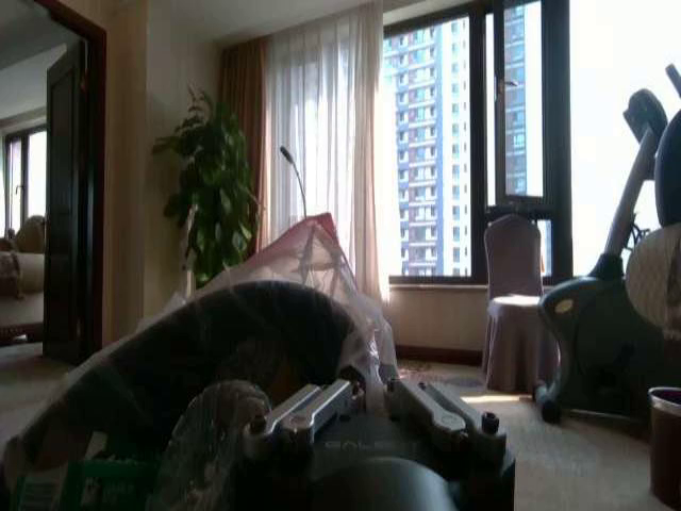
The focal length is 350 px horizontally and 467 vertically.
- closer to viewer the surface at 62,66 vs the surface at 579,444: the surface at 579,444
- the surface at 198,167 depth from viewpoint: 2.7 meters
- larger camera distance the surface at 88,22 or the surface at 510,401: the surface at 88,22
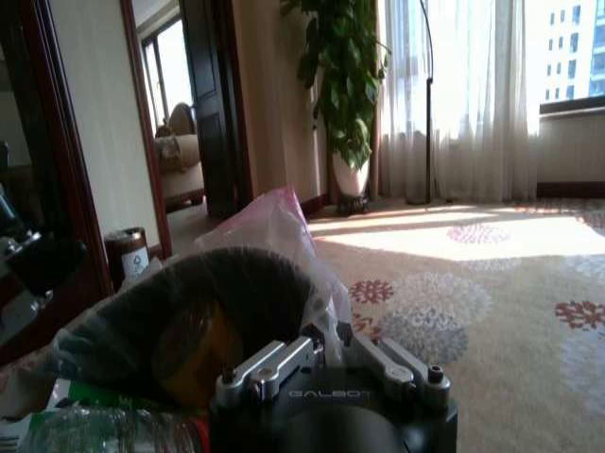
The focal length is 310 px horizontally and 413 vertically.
- closer to viewer the surface at 461,101 vs the surface at 339,267: the surface at 339,267
- the surface at 182,343 depth from viewpoint: 0.2 meters
- larger camera distance the surface at 588,343 or the surface at 457,85: the surface at 457,85
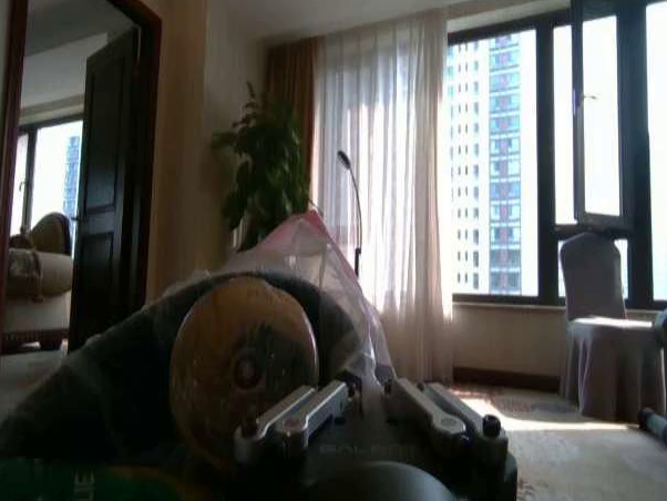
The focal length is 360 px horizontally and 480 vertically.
- closer to viewer the surface at 181,41 vs the surface at 637,364: the surface at 637,364
- the surface at 391,118 depth from viewpoint: 3.2 meters
- larger camera distance the surface at 645,466 or the surface at 604,306: the surface at 604,306
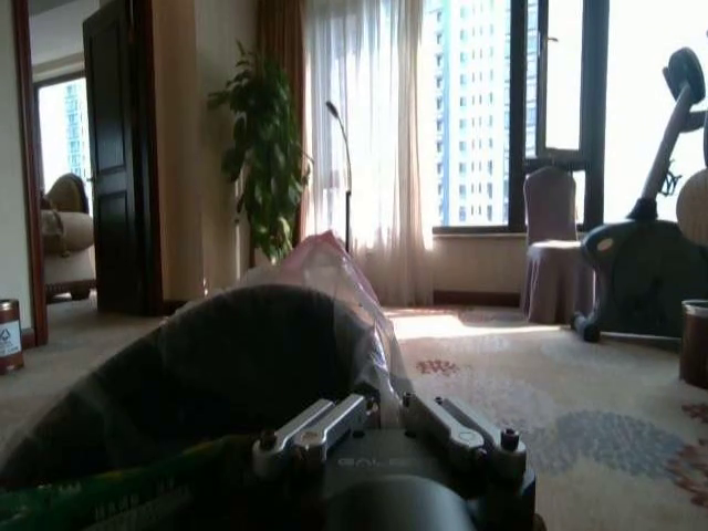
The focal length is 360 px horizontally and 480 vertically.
- closer to viewer the surface at 293,187 vs the surface at 434,336: the surface at 434,336
- the surface at 123,207 depth from viewpoint: 3.1 meters
